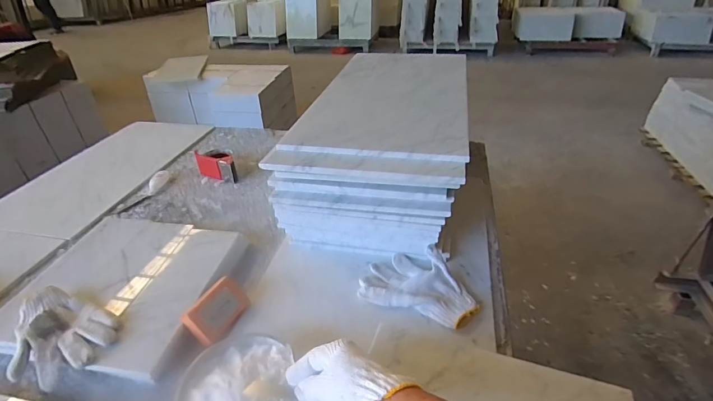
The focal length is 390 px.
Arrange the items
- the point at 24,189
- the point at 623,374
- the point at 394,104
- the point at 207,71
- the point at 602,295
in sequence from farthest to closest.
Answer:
the point at 207,71, the point at 602,295, the point at 623,374, the point at 24,189, the point at 394,104

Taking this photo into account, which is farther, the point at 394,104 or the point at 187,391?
the point at 394,104

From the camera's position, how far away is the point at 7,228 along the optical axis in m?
0.836

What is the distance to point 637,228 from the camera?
2076mm

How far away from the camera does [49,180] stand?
0.978 m

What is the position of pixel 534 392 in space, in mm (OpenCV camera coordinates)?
(206, 223, 458)

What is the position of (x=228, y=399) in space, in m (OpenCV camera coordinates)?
(-0.152, 0.237, 0.469)

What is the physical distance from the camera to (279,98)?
2476 millimetres

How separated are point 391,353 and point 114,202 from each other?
0.770 metres

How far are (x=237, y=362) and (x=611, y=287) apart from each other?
1698mm

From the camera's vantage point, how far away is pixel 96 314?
600 millimetres

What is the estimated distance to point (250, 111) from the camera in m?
2.268

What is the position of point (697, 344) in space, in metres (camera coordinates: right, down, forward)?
(1.316, 0.555, 1.522)

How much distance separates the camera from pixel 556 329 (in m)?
1.614

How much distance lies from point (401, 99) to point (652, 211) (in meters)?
1.869

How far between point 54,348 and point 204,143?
2.434ft

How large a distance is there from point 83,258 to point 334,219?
1.510ft

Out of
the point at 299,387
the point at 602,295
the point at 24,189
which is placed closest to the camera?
the point at 299,387

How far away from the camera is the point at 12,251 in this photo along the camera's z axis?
31.29 inches

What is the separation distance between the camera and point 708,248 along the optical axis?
5.234 ft

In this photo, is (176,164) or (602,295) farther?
(602,295)

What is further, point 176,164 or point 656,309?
point 656,309

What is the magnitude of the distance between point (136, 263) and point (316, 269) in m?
0.325
